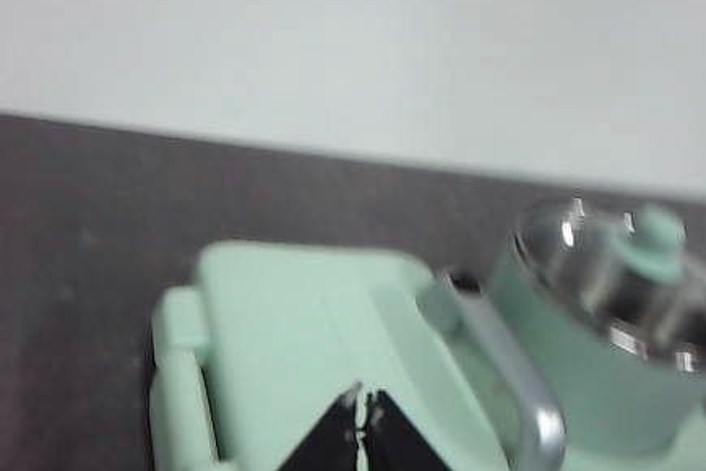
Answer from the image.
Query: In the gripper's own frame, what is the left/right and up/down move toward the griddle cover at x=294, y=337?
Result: Left 3.9 centimeters and down 12.3 centimeters
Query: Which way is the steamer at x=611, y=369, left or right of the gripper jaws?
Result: Right
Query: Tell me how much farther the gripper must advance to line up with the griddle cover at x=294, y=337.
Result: 25.9 centimeters
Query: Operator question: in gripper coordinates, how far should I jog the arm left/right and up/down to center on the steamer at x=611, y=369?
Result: Right 13.9 centimeters and down 14.3 centimeters
